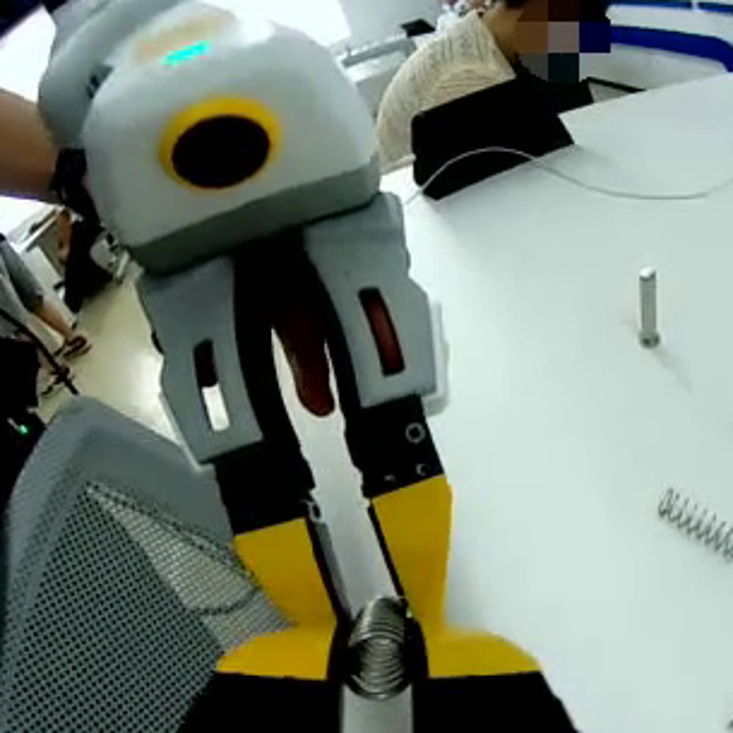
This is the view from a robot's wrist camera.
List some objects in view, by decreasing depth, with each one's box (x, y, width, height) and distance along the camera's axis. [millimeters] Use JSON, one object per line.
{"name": "black laptop", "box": [411, 75, 163, 124], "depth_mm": 568}
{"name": "metal peg", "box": [639, 267, 22, 81], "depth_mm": 309}

